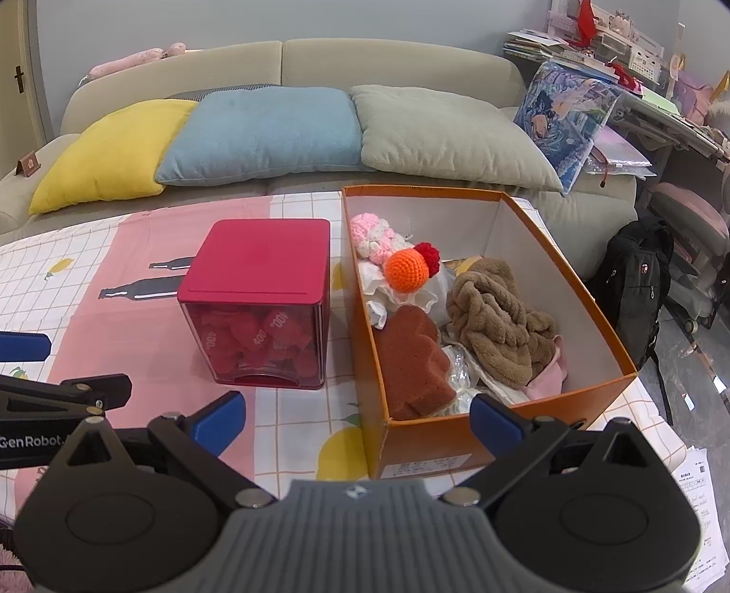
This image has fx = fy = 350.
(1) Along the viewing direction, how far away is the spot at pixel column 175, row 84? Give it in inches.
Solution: 40 inches
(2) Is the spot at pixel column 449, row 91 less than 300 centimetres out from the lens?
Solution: yes
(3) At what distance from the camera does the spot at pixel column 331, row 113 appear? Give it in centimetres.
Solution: 69 centimetres
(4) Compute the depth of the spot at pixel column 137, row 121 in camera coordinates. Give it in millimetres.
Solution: 663 millimetres
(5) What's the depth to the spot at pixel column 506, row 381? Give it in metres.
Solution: 0.27 metres
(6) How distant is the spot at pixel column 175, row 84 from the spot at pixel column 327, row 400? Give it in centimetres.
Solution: 133 centimetres
